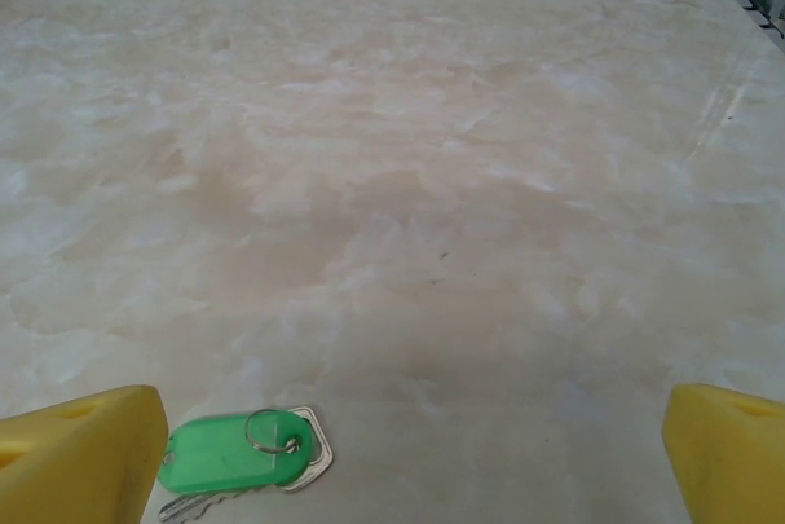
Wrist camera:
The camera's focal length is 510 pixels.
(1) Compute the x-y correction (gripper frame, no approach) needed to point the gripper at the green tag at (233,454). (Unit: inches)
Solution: To center the green tag at (233,454) on the tool axis, the gripper moves 2.2 in to the left and 2.5 in down.
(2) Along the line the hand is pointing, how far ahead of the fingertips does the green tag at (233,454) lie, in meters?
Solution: 0.042 m forward.
